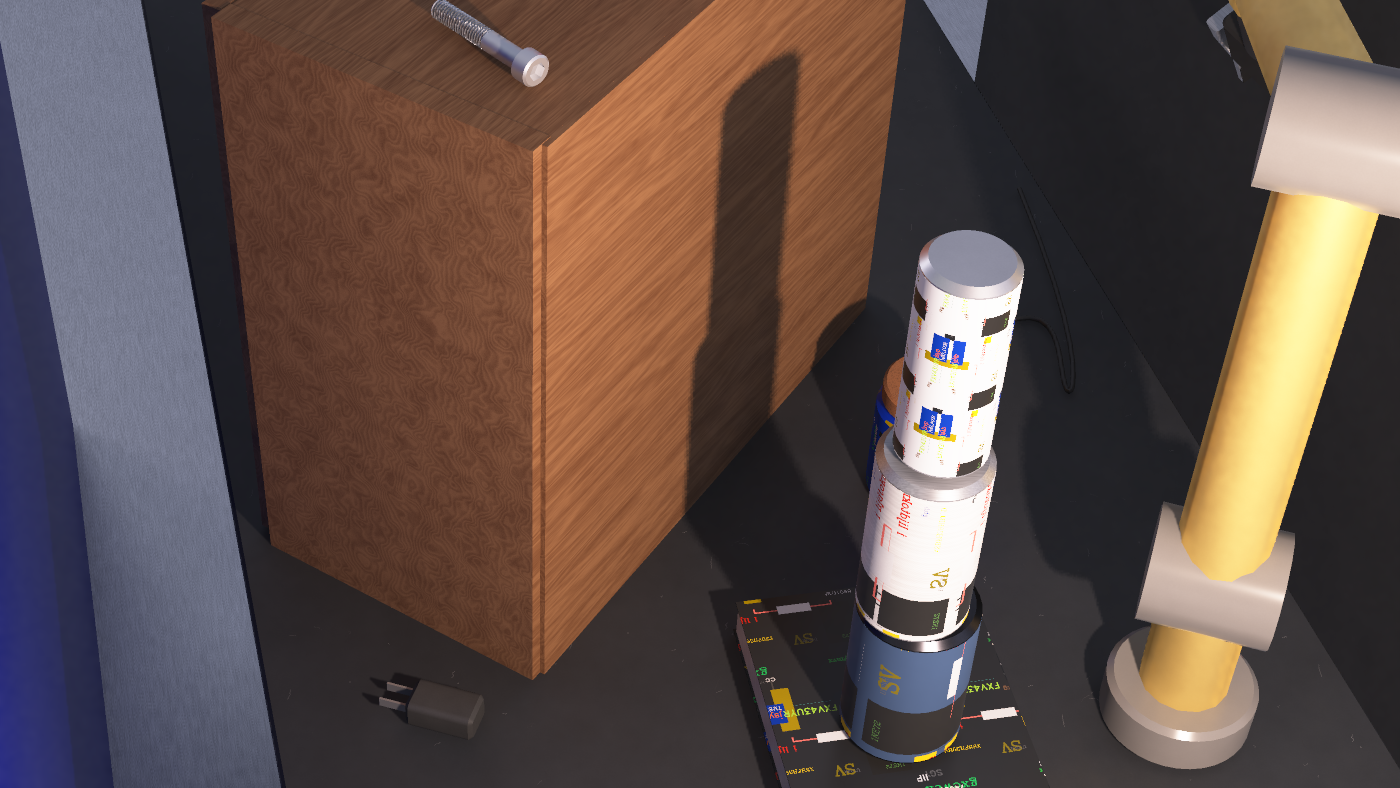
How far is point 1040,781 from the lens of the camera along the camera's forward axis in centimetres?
136.0

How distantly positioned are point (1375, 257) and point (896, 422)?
70.3cm

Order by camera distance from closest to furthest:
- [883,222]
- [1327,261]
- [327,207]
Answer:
[1327,261] → [327,207] → [883,222]

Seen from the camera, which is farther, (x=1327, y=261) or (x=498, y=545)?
(x=498, y=545)

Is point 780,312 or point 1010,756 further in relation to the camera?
point 780,312

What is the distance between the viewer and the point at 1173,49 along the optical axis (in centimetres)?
204.4

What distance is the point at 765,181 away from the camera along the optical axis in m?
1.435

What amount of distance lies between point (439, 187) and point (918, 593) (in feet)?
1.129

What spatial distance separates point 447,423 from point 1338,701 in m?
0.598

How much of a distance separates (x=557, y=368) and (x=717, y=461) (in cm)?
31.0

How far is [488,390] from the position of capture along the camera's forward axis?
1.284 meters

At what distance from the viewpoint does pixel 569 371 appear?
1288 mm

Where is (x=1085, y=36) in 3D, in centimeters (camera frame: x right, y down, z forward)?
(37.7, -35.0, 222.3)

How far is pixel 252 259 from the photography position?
4.371ft

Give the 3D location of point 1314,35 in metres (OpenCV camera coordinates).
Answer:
(0.329, -0.192, 1.215)

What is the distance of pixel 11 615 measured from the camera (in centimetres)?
123.5

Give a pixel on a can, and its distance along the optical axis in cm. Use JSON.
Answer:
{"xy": [907, 689], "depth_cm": 131.4}

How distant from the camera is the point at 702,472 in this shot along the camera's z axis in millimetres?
1544
